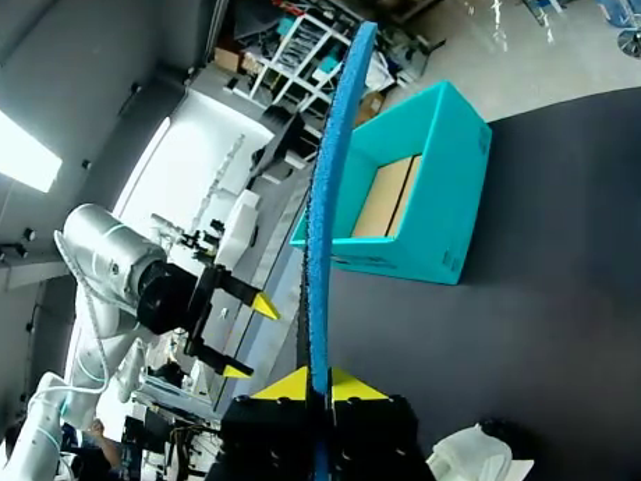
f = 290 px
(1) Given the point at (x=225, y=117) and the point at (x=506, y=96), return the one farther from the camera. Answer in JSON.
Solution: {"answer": "point at (x=225, y=117)"}
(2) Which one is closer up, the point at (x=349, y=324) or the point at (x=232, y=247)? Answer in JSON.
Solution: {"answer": "point at (x=349, y=324)"}
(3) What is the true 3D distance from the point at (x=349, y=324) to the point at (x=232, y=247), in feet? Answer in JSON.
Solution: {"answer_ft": 5}
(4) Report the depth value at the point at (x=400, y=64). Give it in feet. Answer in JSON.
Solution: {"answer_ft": 9}
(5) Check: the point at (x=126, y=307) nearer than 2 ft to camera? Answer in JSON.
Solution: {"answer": true}
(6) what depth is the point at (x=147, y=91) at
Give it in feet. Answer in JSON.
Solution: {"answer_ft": 13}
